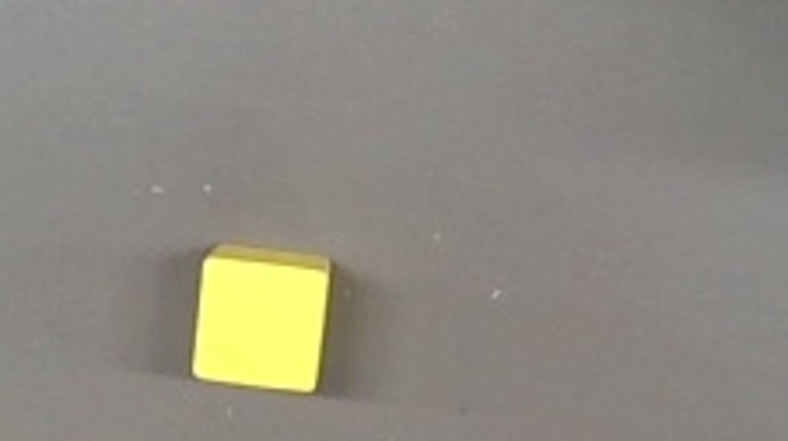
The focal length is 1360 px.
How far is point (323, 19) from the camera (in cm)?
57.1
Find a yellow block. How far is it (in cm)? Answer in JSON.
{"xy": [264, 299], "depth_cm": 53.9}
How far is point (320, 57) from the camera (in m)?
0.574
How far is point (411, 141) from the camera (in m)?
0.577
